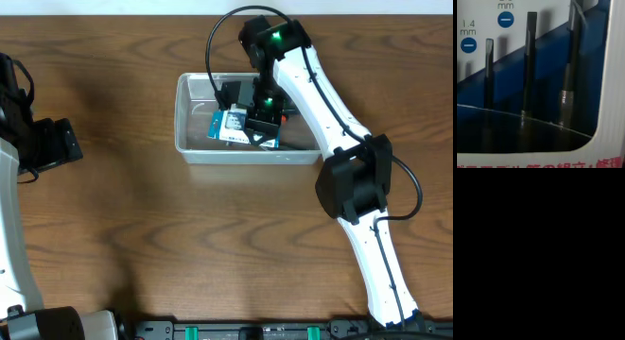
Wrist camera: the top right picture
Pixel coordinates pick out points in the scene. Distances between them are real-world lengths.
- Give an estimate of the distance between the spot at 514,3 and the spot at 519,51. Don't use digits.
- One centimetre
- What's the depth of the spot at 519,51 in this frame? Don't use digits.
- Eight centimetres
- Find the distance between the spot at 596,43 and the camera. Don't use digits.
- Seven centimetres
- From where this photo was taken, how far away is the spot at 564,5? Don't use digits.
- Seven centimetres
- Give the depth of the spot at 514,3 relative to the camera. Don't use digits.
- Seven centimetres
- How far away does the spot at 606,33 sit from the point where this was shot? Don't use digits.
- Seven centimetres
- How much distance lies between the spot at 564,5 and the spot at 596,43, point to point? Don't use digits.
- One centimetre
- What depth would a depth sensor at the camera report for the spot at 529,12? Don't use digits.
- Seven centimetres
